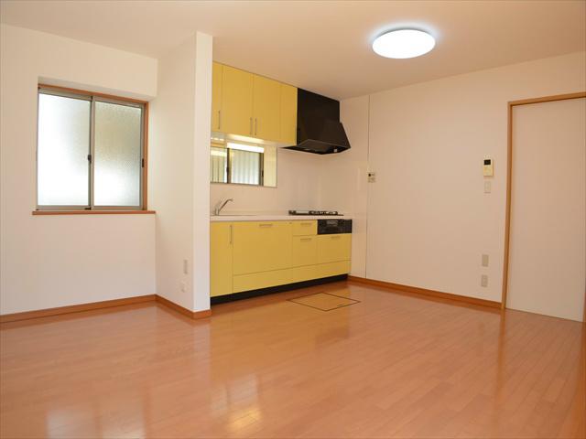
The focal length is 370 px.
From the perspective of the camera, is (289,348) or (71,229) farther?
(71,229)

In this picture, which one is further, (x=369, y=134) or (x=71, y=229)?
(x=369, y=134)

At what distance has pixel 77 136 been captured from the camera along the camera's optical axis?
367 centimetres

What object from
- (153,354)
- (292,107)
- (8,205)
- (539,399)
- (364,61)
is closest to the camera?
(539,399)

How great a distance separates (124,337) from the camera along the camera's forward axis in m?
2.84

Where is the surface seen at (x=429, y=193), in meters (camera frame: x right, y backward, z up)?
(1.60, -4.36, 0.31)

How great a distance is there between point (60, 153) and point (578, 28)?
4622mm

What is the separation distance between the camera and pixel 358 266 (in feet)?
16.6

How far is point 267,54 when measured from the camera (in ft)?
12.0

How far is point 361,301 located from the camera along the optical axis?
13.2ft

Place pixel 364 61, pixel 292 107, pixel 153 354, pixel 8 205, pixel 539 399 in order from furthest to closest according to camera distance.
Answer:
pixel 292 107
pixel 364 61
pixel 8 205
pixel 153 354
pixel 539 399

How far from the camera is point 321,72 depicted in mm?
4137

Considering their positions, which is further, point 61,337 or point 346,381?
point 61,337

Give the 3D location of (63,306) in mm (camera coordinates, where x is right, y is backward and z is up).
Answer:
(-2101, -3416, -801)

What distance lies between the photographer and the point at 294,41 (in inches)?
132

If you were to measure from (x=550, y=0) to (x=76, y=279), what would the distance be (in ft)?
14.5

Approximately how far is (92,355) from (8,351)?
58 centimetres

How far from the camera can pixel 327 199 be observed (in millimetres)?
5457

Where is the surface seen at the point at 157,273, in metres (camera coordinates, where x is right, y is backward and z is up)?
(-1.43, -3.95, -0.58)

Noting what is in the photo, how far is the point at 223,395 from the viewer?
1.96 m

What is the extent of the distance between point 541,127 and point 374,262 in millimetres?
2347

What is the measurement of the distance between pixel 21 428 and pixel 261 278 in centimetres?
259

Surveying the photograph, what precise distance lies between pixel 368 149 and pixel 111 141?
3.08m
